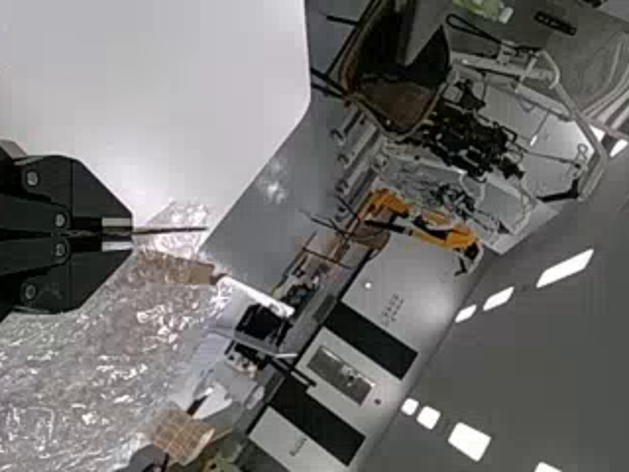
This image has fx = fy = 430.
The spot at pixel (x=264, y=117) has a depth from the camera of sixty centimetres.
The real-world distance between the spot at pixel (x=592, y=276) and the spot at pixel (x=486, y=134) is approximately two hundred eighty-three centimetres.
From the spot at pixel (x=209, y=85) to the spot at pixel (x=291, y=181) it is two hundred ninety-four centimetres.
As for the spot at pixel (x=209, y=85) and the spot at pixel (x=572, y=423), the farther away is the spot at pixel (x=572, y=423).
